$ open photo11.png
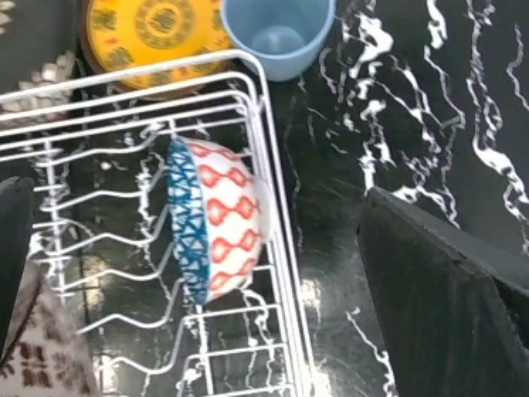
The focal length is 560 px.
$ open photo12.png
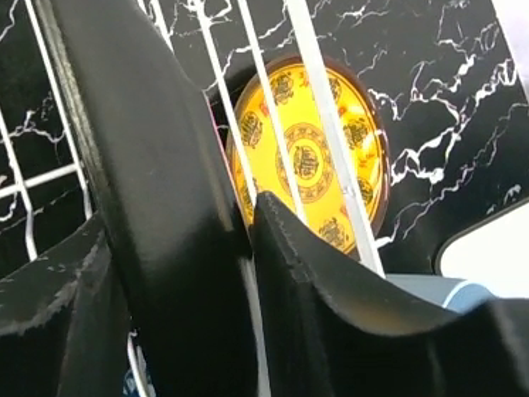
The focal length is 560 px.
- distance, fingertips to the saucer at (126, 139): 3.8 cm
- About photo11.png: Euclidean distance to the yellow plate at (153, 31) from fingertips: 37.5 cm
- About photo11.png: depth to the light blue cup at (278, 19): 47.8 cm
